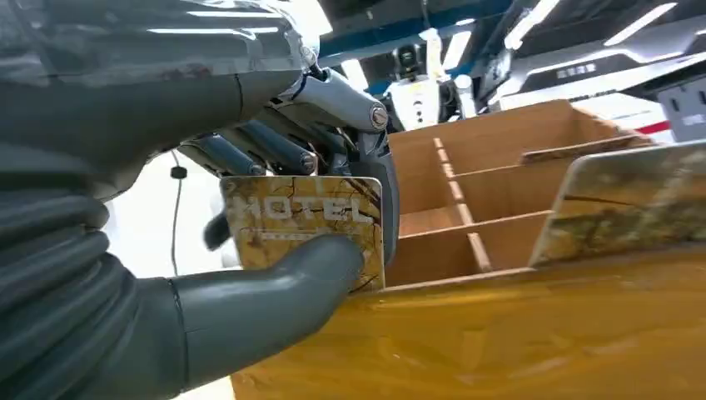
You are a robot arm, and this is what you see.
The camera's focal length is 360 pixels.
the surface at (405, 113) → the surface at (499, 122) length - 184 cm
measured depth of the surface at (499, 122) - 28 cm
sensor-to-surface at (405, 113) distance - 205 cm
